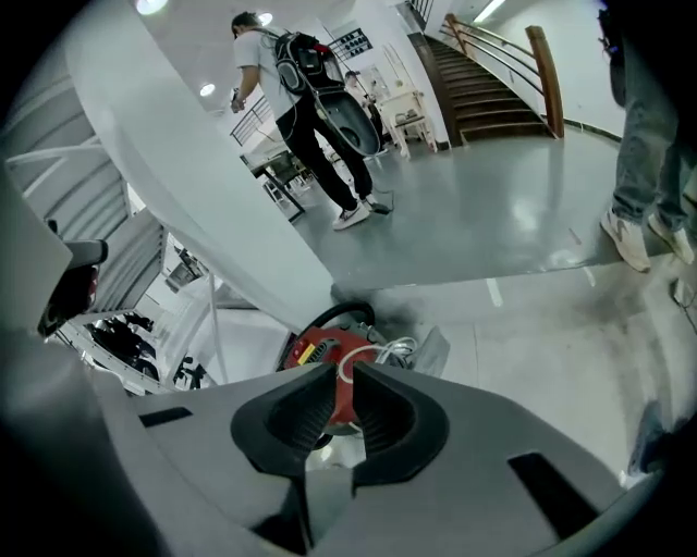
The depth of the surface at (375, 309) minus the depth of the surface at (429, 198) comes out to -11.3 cm.
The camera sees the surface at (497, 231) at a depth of 48.4 cm.
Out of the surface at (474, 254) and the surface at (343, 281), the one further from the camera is the surface at (343, 281).
